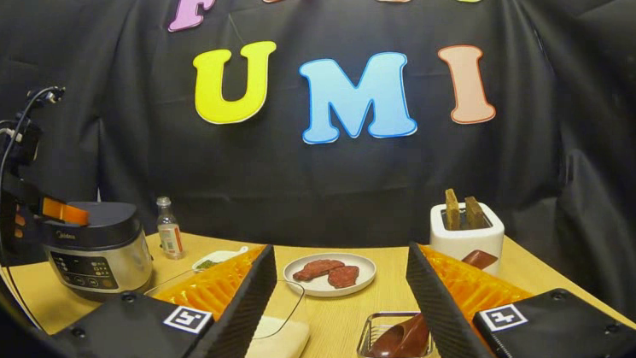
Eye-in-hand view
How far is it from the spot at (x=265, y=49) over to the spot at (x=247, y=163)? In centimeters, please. About 43.5 centimeters, straight-line.
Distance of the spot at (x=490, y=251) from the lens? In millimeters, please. The camera is 354 millimeters from the spot at (x=490, y=251).
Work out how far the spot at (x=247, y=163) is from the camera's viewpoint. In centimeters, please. 85.8 centimeters or so.
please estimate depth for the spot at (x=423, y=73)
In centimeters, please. Estimated at 76.9 centimeters.
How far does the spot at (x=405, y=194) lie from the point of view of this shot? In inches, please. 31.8 inches.
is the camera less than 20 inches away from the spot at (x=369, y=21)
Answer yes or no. No.
